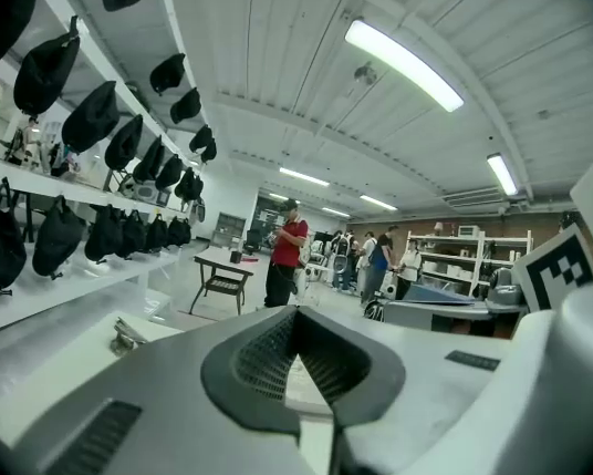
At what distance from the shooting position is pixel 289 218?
196.4 cm

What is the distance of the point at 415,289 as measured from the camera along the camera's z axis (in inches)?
84.01

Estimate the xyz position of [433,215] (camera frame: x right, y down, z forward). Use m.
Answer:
(3.784, -0.555, 3.869)

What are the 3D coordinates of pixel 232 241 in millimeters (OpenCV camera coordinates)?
(-1883, 146, 4795)

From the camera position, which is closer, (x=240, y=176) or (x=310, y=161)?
(x=310, y=161)

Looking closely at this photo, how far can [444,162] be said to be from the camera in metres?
2.206

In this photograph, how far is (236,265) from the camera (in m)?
1.689

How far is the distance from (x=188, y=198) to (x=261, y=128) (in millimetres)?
2254

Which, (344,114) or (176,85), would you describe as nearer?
(176,85)

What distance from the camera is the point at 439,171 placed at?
2501 millimetres

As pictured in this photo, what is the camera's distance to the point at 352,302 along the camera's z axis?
3.373 metres

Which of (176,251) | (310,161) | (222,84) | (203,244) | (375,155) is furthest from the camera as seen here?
(203,244)

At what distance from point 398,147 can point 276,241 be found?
2.529 metres

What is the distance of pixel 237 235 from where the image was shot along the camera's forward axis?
4.815 meters

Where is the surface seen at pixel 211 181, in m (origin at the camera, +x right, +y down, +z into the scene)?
(-2.506, -1.643, 4.469)

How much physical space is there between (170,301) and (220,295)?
86.0cm

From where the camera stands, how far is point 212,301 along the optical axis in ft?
6.666

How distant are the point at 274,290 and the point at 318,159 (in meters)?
2.949

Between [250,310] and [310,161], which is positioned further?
[310,161]

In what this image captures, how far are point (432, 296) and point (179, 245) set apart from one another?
302.2 centimetres

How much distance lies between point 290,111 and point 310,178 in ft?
5.495

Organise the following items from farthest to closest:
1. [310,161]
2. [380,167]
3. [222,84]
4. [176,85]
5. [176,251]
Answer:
1. [310,161]
2. [380,167]
3. [222,84]
4. [176,251]
5. [176,85]

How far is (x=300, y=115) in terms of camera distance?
7.277 feet
